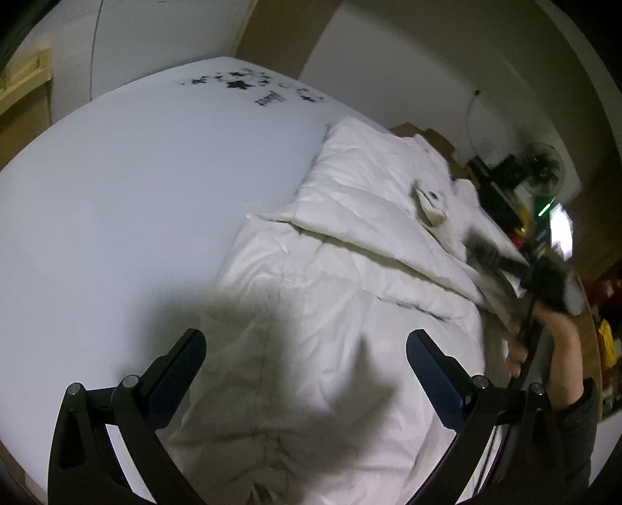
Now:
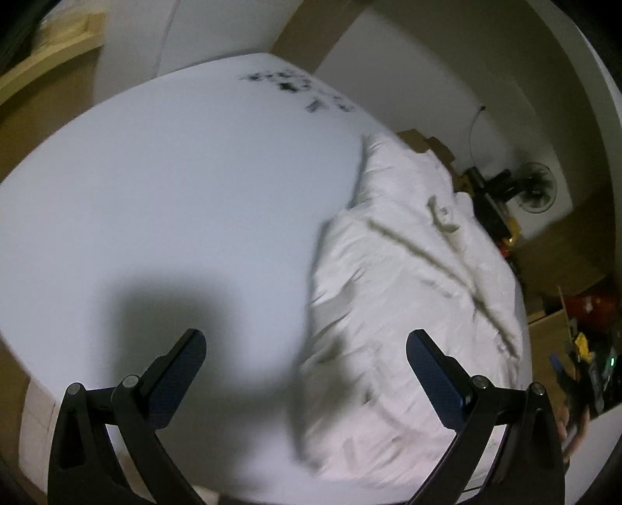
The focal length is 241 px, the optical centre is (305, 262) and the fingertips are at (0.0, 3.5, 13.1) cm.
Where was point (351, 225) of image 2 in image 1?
[261, 231]
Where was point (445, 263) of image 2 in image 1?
[432, 273]
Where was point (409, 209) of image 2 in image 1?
[377, 200]
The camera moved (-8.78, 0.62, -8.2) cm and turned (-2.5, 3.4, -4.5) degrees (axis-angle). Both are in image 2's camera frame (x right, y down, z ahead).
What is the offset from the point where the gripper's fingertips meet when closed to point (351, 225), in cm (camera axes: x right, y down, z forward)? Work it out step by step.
Match in image 1: (261, 231)
Lens distortion: small
Without the rotation = (261, 231) rotated by (2.5, -3.4, 4.5) degrees = (249, 216)
Disparity in x = 249 - 351 = -102 px
Pixels from centre = 249 - 305 = -56 px
Depth = (focal length * move right - pixels from centre * move ahead) / disparity = (241 * (-8.78) - (-56) * (-8.2)) / (-102) = (-2115.98 - 459.2) / (-102) = -2575.18 / (-102) = 25.2 cm
Right of the camera = (x - centre x) * depth / focal length = (351 - 305) * 25.2 / 241 = 4.8 cm
Down from the camera = (y - centre y) * depth / focal length = (225 - 262) * 25.2 / 241 = -3.9 cm
Offset = (right, down, depth) - fingertips = (4.8, -3.9, 25.2) - (0.0, 3.5, 13.1) = (4.8, -7.4, 12.1) cm
If I closed now, would that point be between the fingertips? no
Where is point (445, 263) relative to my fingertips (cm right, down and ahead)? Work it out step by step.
Match in image 1: (432, 273)
Lens distortion: too large to triangulate
Depth by eye ~ 30.6 cm
Right of the camera ~ 20.1 cm
Down from the camera ~ 0.2 cm
Offset = (right, down, depth) - fingertips = (20.1, 0.2, 30.6) - (0.0, 3.5, 13.1) = (20.1, -3.3, 17.5) cm
If I closed now, would that point be between the fingertips? no
